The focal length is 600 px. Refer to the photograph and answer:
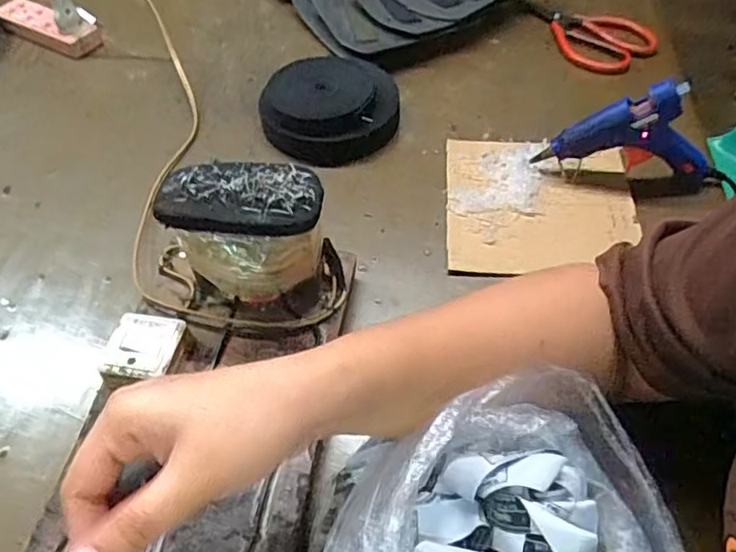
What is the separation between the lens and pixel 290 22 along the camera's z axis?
700 millimetres

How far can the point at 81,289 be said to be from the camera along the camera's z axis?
476 millimetres

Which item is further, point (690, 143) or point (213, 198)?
point (690, 143)

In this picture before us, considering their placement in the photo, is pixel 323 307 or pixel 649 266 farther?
pixel 323 307

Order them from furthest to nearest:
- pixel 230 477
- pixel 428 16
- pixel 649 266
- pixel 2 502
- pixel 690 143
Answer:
1. pixel 428 16
2. pixel 690 143
3. pixel 2 502
4. pixel 649 266
5. pixel 230 477

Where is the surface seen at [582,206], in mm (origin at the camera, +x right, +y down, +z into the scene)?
(184, -59, 517)

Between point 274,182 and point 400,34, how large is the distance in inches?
14.27

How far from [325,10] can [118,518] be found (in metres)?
0.603

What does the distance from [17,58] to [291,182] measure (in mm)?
495

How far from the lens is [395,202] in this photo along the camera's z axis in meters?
0.533

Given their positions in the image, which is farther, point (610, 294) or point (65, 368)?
point (65, 368)

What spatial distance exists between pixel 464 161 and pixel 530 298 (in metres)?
0.243

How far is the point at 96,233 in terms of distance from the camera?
0.517 meters

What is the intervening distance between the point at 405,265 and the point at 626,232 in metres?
0.189

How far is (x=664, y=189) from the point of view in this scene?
530 mm

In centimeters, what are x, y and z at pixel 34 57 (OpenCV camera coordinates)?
(-37.1, -24.3, 67.0)

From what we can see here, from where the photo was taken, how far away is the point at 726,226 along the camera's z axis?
0.300m

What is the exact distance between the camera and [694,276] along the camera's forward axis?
307 millimetres

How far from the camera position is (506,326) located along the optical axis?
1.073ft

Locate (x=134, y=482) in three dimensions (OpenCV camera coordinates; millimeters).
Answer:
(-103, 90, 264)

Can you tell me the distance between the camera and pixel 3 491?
0.378 meters

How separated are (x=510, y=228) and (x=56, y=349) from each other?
0.365m

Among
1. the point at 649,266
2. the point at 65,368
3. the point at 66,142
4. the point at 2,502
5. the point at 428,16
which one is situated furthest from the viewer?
the point at 428,16
